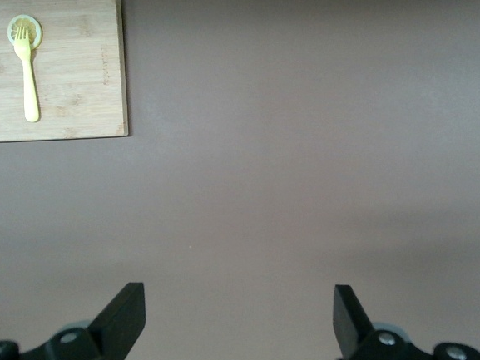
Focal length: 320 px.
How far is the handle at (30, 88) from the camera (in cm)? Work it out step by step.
Actual size ~ 10.4 cm
Opposite edges: (30, 61), (32, 121)
Size in pixels = sqrt((32 - 30)**2 + (121 - 61)**2) = 60 px
Depth = focal length * actual size / size in pixels = 320 * 10.4 / 60 = 55.5 cm
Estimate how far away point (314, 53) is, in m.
0.54
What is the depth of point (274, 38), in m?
0.55
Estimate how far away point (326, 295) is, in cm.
56.8
